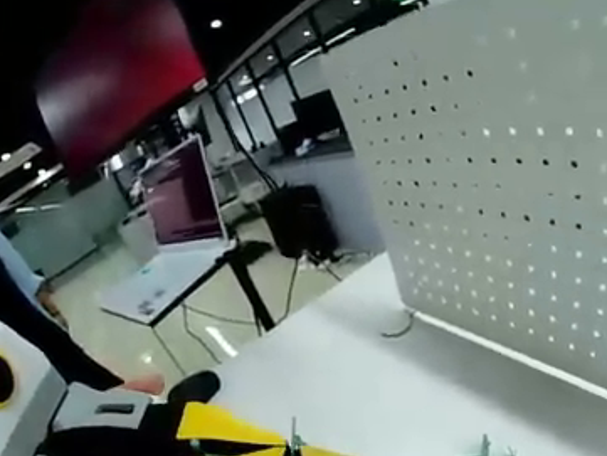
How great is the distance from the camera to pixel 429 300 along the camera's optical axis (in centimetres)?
44.1

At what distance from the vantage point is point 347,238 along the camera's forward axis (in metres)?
2.628

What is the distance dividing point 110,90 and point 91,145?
6.54 inches

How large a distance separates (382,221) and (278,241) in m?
2.486

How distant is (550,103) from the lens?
203mm

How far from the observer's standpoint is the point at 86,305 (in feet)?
13.568

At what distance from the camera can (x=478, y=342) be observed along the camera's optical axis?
1.266ft

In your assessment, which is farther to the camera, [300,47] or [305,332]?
[300,47]

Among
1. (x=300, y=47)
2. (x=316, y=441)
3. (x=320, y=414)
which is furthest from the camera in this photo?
(x=300, y=47)

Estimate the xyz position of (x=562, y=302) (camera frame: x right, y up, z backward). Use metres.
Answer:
(0.241, -0.057, -0.260)

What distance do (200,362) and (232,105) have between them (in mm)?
4786

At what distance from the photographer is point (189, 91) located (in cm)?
54.0

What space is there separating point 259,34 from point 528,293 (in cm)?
521.5

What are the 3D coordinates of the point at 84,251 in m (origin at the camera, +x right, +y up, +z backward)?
(-3.487, -0.261, -4.917)

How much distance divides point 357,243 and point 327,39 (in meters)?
2.982

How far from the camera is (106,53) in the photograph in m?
0.566

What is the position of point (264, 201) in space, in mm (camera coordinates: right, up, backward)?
(-299, 213, -2762)

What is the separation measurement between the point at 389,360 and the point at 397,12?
389.3cm

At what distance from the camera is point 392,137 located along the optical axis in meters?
0.366

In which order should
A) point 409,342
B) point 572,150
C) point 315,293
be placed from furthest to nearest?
point 315,293, point 409,342, point 572,150

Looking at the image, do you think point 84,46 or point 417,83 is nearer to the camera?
point 417,83

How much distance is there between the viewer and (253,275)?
3020 mm

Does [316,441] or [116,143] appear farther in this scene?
[116,143]
